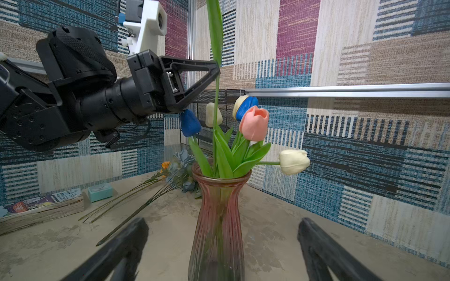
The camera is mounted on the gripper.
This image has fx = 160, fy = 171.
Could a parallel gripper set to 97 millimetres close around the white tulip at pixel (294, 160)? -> yes
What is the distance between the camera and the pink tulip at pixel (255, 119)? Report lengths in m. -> 0.178
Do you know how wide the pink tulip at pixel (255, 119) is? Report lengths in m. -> 0.032
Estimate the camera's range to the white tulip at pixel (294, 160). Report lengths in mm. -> 228
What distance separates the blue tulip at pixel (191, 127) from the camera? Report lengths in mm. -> 259
